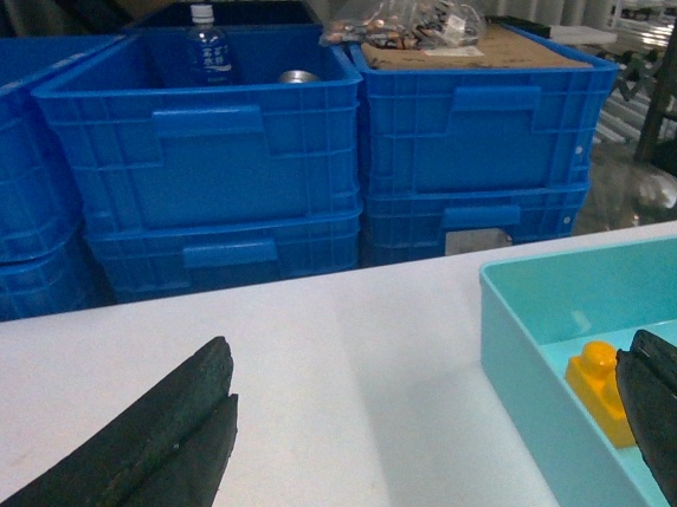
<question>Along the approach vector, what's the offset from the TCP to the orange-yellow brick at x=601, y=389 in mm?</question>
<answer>163 millimetres.</answer>
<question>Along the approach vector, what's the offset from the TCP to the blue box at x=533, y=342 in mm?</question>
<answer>155 millimetres.</answer>
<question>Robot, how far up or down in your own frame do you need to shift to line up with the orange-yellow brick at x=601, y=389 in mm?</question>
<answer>201 millimetres down.</answer>
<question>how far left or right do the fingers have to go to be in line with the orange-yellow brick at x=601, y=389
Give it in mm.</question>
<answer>145 millimetres to the right.</answer>
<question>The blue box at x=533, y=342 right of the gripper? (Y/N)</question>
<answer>Y.</answer>
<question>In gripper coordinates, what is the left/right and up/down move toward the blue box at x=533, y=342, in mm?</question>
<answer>85 millimetres to the right; 146 millimetres down.</answer>
